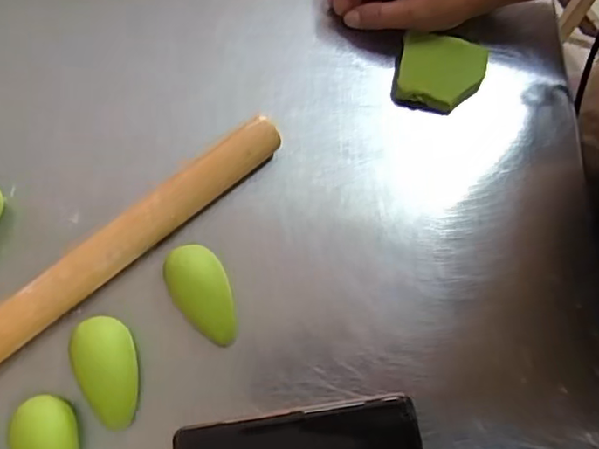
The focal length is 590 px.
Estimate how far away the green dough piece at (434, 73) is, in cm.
48.4
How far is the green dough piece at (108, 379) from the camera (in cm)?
39.1
